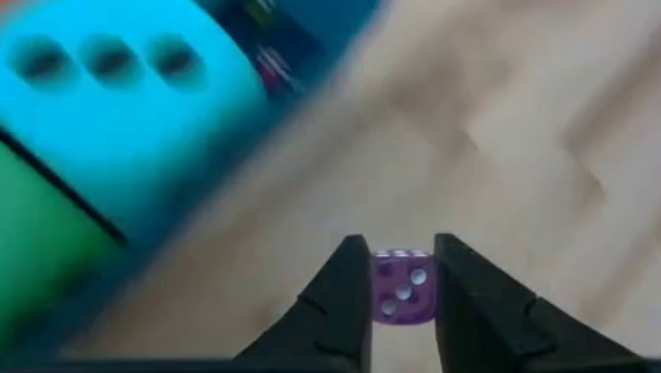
Query: How far off is the tiny purple die seen at (x=399, y=287) from whoever took this picture (inches)? Just the number.
Result: 4.0
Query: What's the distance from my viewpoint to the point at (x=172, y=244) (inches)? Just the number.
Result: 9.6
Query: From this vantage point, how far off is the point at (x=180, y=227) (inches)? Just the number.
Result: 8.9
Query: From where the camera stands, is the point at (x=365, y=54) or the point at (x=509, y=341) closer?
Result: point at (x=509, y=341)
Query: For this image, is the camera closer to the point at (x=17, y=177) or not, when compared with the point at (x=321, y=39)? Yes or no?
Result: Yes
Query: What's the 3D distance the tiny purple die seen at (x=399, y=287) to the point at (x=172, y=244) (inches)? Just the number.
Result: 6.6
Query: Let me know whether the point at (x=75, y=310) is farther from the camera than 3 inches. Yes or no?
Result: Yes
